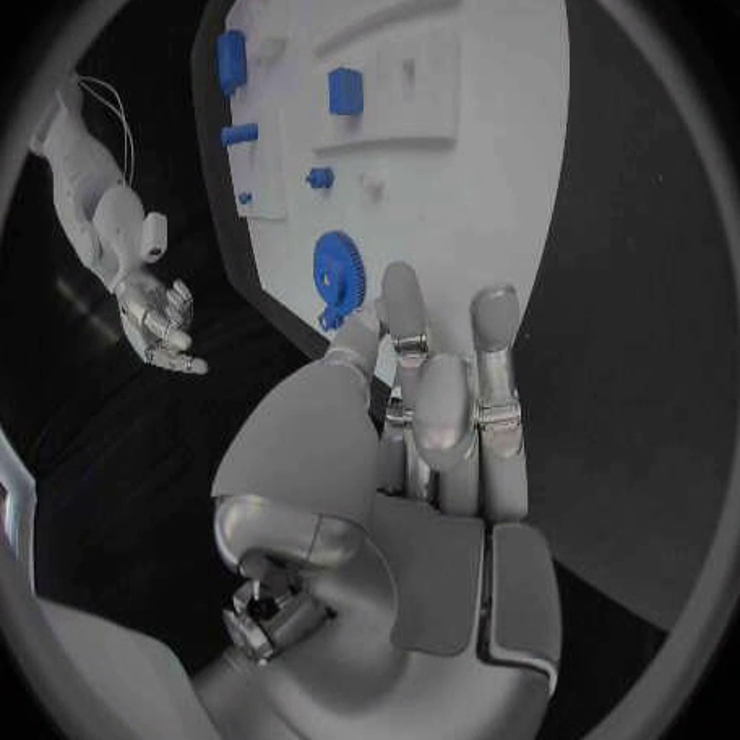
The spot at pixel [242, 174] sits 23.7 cm from the camera.
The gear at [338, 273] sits 18.9 cm from the camera.
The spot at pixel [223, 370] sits 89.7 cm from the camera.
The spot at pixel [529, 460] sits 15.3 cm from the camera.
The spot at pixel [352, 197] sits 15.7 cm from the camera.
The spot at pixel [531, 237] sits 9.2 cm from the camera.
